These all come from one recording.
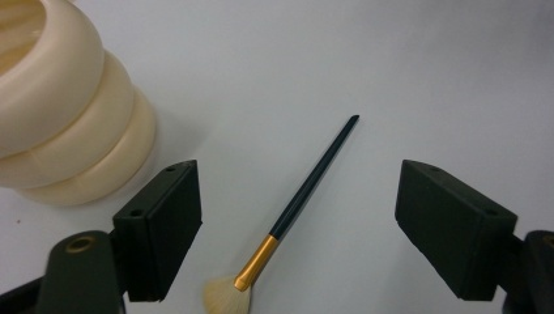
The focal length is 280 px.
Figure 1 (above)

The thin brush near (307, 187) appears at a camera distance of 7 inches.
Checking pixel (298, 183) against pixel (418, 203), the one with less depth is pixel (418, 203).
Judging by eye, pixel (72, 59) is 5 inches from the camera.
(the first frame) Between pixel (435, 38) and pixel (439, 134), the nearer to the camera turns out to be pixel (439, 134).
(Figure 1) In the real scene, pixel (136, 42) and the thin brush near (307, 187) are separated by 9 inches, point to point.
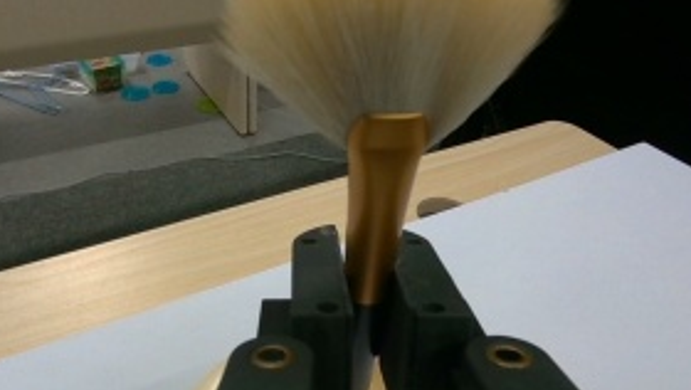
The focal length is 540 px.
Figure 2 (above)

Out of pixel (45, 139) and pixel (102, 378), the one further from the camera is pixel (45, 139).
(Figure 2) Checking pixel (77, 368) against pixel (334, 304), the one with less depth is pixel (334, 304).
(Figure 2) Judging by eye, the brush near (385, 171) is 3 inches from the camera.
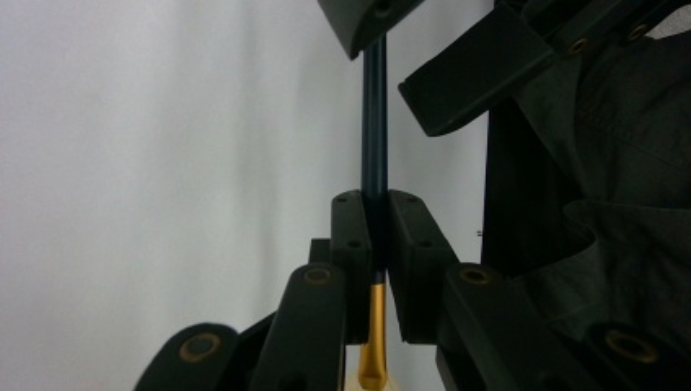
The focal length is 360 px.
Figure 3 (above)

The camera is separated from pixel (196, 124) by 6 inches.
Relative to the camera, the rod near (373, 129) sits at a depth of 4 inches.
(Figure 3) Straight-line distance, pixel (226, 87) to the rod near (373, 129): 4 inches.
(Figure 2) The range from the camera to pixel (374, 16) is 3 inches.
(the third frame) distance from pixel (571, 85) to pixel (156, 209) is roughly 11 inches
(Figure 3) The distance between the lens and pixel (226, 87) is 6 inches.
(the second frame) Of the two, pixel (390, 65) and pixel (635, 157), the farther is pixel (635, 157).
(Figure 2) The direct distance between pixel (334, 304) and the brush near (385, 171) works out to 1 inch.
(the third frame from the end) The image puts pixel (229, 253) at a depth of 7 inches.
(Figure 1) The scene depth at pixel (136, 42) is 11 inches.
